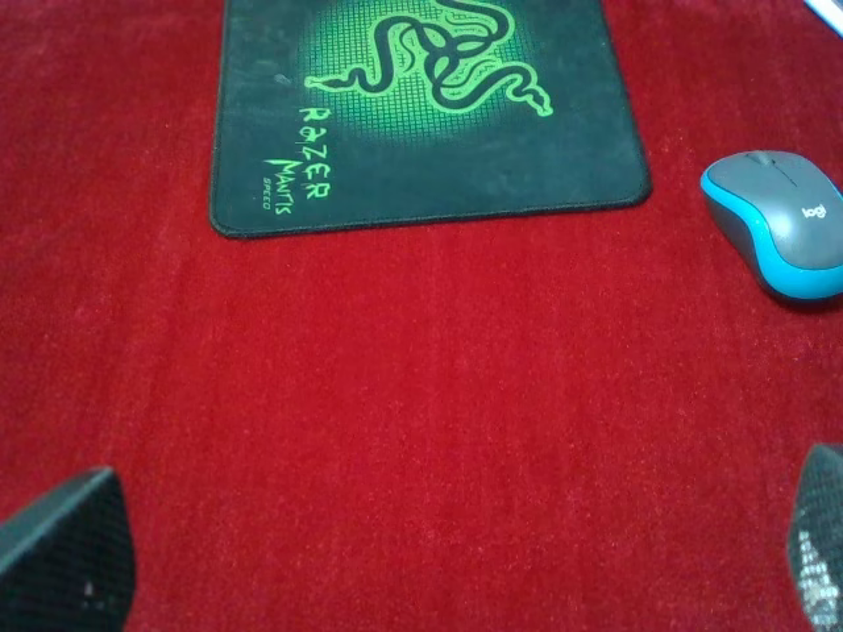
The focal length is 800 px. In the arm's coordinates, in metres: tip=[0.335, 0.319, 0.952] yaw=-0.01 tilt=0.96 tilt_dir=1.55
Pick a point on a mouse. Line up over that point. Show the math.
Mouse: at (784, 224)
Where the gripper would land: below the picture
Error right in the picture ≈ 0.168 m
Error up in the picture ≈ 0.201 m
Picture right, in the arm's axes = (cos(yaw), sin(yaw)) = (cos(-0.01), sin(-0.01)) = (1.000, -0.010)
Picture up, in the arm's axes = (-sin(yaw), cos(yaw)) = (0.010, 1.000)
Move = error right × picture right + error up × picture up = 0.168 × (1.000, -0.010) + 0.201 × (0.010, 1.000) = (0.170, 0.199) m
Target = tip + move = (0.335, 0.319) + (0.170, 0.199) = (0.505, 0.518) m
Distance to move = √(0.170² + 0.199²) = 0.262 m
Lined up before the move (within 0.02 m)? 0.262 ≥ 0.02, so no
